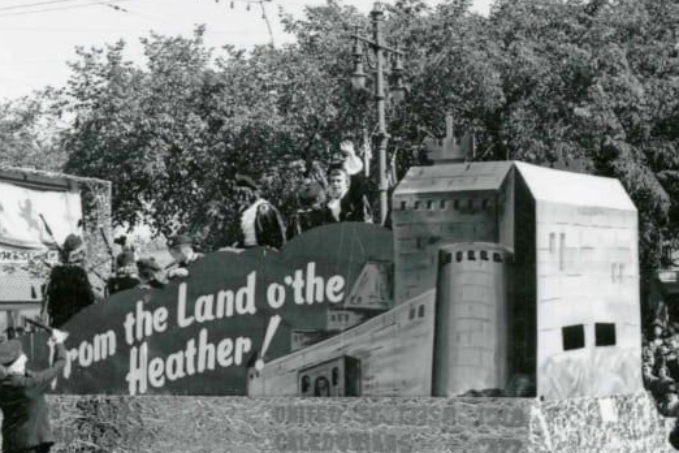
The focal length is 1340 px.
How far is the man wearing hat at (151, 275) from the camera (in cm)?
1065.6
